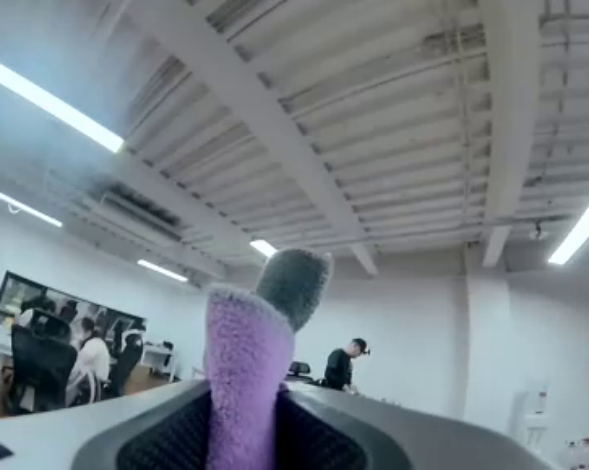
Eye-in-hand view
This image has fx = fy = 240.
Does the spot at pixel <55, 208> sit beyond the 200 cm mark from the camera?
Yes.
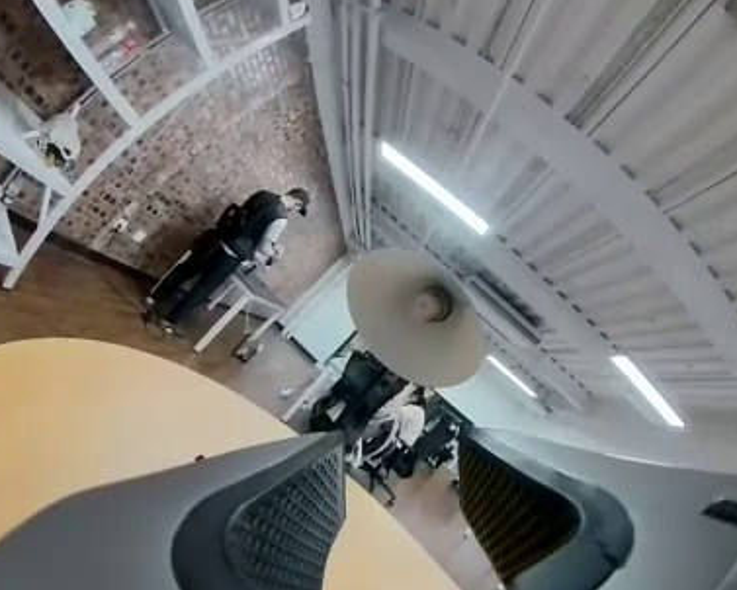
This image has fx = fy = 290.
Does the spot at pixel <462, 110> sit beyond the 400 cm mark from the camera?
No.
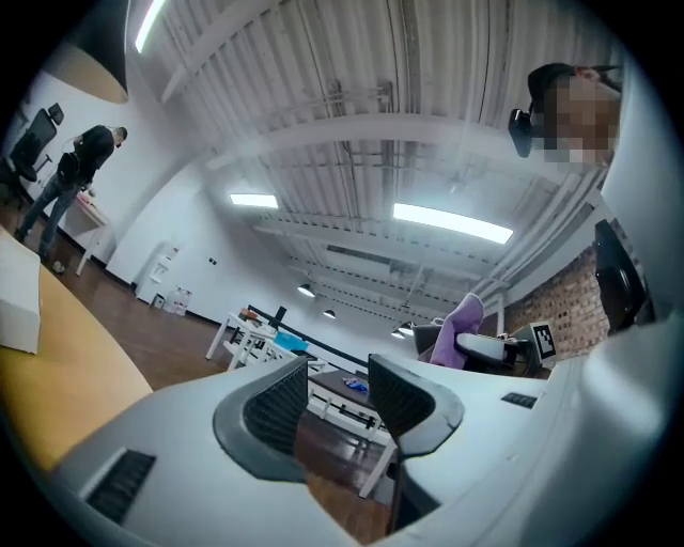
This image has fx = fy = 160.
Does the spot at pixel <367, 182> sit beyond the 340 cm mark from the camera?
No.
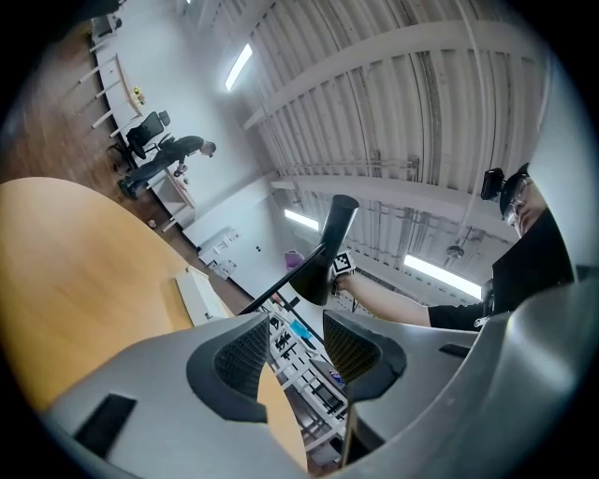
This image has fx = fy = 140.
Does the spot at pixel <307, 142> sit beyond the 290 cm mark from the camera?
No.
